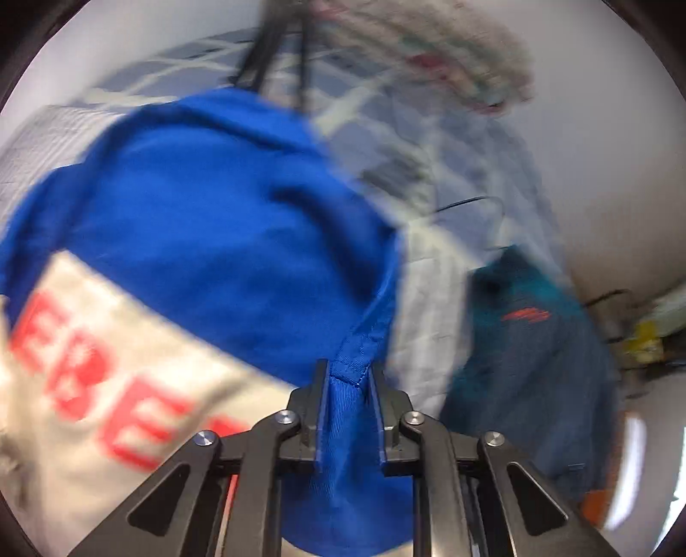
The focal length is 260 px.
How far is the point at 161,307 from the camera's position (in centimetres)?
12.3

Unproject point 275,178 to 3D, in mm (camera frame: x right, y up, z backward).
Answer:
(-49, 85, -174)

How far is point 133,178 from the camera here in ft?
0.44

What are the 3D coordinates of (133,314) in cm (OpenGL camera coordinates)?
(-11.7, -1.0, -11.4)

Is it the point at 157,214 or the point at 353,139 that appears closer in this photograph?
the point at 157,214

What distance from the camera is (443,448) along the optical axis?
62 mm

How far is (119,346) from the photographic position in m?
0.10

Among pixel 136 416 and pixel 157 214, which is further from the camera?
pixel 157 214

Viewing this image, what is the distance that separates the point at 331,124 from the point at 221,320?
0.920 feet

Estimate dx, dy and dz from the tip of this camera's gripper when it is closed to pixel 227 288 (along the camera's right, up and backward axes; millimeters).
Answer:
(-68, 41, -14)

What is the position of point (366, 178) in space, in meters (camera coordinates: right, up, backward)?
(0.025, 0.126, -0.267)

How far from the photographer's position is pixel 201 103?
16.0 cm

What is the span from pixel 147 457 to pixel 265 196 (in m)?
0.18

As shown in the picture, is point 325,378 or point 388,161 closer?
point 325,378

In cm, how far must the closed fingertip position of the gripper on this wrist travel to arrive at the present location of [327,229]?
9.5

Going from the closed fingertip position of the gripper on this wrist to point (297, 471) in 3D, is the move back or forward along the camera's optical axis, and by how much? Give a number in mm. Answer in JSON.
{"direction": "back", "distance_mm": 62}

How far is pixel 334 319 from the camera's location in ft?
0.55

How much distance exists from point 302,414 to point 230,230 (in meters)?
0.12

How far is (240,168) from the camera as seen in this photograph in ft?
0.55

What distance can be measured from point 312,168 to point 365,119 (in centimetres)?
22.6

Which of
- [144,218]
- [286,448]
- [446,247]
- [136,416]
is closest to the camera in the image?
[286,448]

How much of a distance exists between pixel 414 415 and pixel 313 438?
3.3 centimetres

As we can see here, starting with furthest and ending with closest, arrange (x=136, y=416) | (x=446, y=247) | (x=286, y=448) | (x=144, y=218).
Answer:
(x=446, y=247), (x=144, y=218), (x=136, y=416), (x=286, y=448)

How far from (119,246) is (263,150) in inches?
5.02

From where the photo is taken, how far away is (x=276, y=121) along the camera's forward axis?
18.5cm

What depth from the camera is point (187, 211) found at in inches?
5.66

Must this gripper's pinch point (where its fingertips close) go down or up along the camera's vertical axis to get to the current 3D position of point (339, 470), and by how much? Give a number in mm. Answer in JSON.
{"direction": "down", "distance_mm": 35}
